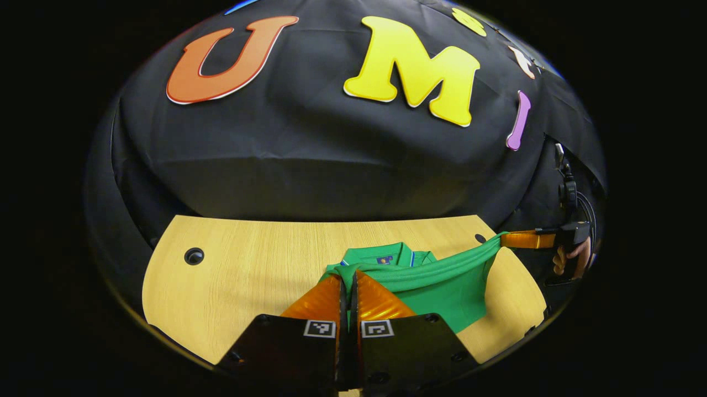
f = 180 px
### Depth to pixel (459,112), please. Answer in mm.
331 millimetres.

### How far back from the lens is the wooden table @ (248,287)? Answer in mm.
247 millimetres.

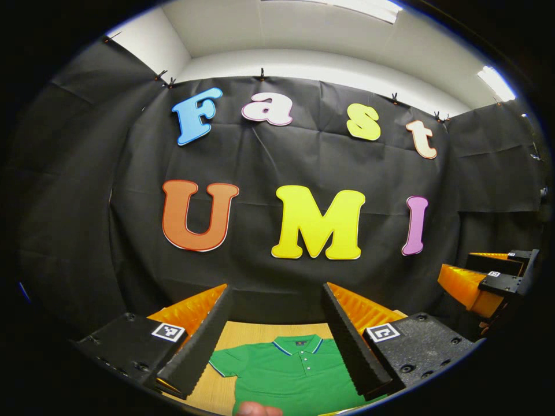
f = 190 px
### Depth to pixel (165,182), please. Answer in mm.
634 millimetres.

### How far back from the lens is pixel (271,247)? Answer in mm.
632 millimetres.

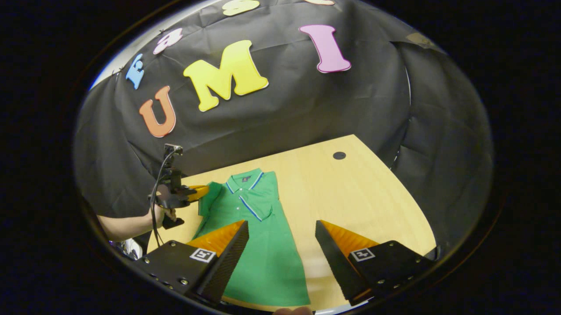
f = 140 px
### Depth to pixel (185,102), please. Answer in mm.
527 millimetres.

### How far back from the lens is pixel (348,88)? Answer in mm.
495 millimetres.

